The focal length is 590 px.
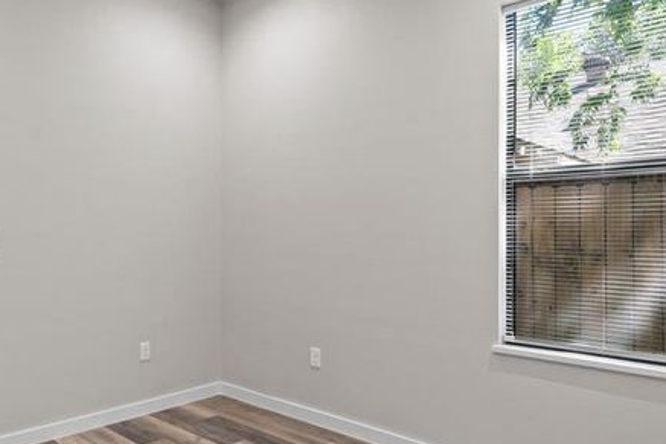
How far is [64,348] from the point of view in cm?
352

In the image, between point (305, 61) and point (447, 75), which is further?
point (305, 61)

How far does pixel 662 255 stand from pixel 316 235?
6.24ft

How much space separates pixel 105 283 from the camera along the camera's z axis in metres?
3.79

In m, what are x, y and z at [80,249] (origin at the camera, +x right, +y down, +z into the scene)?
(-1.67, 0.18, 3.62)

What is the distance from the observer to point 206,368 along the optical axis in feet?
14.8

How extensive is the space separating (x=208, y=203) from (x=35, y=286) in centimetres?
154

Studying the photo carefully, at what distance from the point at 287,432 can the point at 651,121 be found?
2.63 meters

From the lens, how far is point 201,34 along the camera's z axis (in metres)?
4.50

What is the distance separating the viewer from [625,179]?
302 cm

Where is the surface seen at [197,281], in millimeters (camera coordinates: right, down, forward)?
(-1072, 460, 4448)

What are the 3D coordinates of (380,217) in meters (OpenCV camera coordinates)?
(0.25, -0.03, 3.73)

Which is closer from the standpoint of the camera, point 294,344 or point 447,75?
point 447,75

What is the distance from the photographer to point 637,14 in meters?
2.99

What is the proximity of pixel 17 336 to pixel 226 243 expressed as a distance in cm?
179

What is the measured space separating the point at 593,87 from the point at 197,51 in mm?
2711

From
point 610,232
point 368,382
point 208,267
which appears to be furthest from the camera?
point 208,267

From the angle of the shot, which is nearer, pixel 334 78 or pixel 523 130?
pixel 523 130

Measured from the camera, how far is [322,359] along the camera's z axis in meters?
4.01

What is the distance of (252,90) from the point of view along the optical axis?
14.6 feet

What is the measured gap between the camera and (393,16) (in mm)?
3688

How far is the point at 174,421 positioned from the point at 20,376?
110 centimetres

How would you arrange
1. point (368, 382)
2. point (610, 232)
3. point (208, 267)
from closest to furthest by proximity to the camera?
1. point (610, 232)
2. point (368, 382)
3. point (208, 267)
